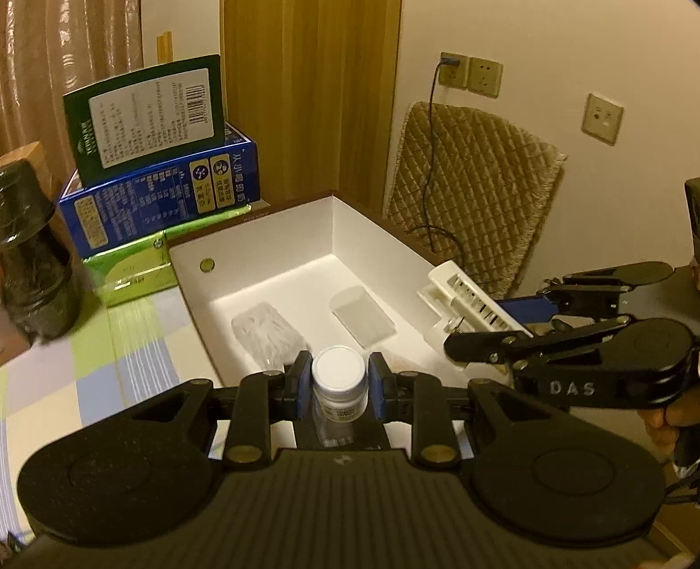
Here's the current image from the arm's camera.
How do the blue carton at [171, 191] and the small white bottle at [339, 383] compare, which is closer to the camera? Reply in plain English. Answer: The small white bottle is closer to the camera.
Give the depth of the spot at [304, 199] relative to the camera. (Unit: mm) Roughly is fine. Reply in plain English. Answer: The camera is 436 mm from the spot at [304, 199].
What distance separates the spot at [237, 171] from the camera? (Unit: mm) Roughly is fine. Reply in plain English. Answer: It's roughly 406 mm from the lens.
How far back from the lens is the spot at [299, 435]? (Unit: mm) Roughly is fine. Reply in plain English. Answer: 285 mm from the camera.
